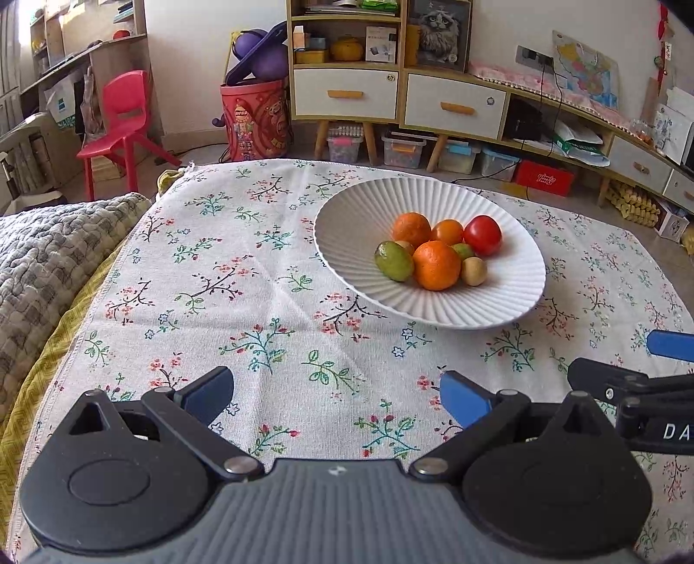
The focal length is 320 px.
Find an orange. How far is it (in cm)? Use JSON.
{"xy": [437, 263], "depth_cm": 25.0}
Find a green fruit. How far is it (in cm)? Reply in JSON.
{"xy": [394, 261], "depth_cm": 25.2}
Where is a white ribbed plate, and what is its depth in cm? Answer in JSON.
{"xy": [355, 220], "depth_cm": 30.6}
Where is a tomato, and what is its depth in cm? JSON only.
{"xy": [482, 234], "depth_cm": 27.4}
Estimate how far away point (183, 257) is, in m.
0.30
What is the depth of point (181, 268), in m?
0.29
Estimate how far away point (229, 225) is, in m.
0.34
